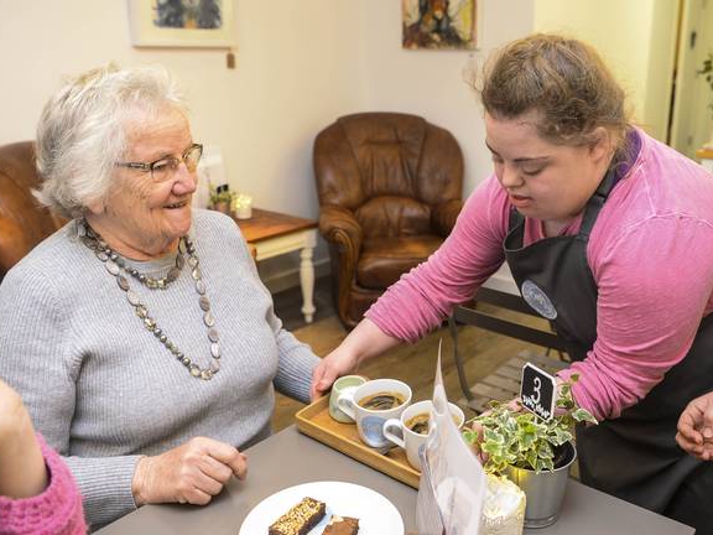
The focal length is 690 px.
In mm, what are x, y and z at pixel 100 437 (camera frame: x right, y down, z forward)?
(-469, 312, 1262)

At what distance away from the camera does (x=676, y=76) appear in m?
5.98

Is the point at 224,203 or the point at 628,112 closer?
the point at 628,112

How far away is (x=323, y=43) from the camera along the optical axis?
445cm

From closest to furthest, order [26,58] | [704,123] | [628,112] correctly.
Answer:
[628,112] < [26,58] < [704,123]

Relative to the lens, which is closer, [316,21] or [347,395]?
[347,395]

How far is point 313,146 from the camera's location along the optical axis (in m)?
4.30

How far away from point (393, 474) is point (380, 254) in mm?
2580

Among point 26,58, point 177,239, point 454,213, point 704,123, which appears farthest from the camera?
point 704,123

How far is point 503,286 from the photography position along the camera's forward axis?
13.9 feet

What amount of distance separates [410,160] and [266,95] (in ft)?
3.17

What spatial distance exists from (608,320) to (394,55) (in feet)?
12.3

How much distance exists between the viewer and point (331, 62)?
4529mm

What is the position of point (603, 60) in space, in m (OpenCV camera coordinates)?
(0.40, -0.33, 1.10)

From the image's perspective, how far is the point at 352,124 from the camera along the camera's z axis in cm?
430

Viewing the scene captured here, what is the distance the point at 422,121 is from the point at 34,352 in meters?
3.44

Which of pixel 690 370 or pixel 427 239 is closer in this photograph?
pixel 690 370

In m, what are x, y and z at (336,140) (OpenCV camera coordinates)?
(-0.13, -0.78, 4.22)

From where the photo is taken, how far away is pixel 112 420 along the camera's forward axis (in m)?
1.25

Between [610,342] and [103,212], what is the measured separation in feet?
3.11

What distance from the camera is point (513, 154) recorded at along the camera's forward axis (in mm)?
1077

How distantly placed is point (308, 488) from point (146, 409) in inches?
14.3

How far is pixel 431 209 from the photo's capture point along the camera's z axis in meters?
4.11
